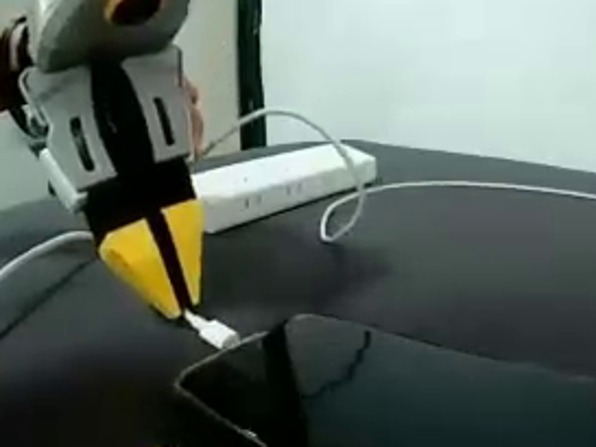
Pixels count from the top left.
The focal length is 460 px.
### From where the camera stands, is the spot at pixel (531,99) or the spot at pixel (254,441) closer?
The spot at pixel (254,441)

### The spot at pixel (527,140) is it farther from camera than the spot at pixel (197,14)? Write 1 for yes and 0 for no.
0

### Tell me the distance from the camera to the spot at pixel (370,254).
Approximately 27.7 centimeters

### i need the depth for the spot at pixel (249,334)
Approximately 19.8 centimeters

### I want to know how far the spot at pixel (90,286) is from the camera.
Approximately 27.6 centimeters

